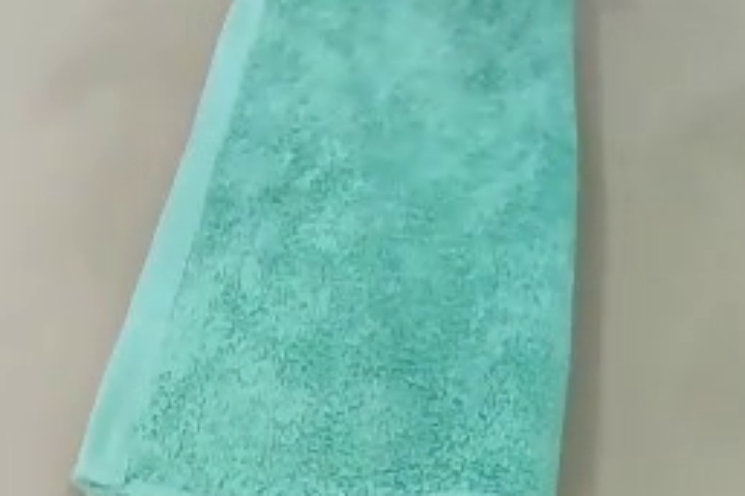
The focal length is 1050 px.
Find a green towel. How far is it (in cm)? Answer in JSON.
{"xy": [343, 361], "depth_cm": 38.4}
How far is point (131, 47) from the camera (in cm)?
48.3
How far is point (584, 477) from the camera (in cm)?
36.6
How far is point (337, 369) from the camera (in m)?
0.382
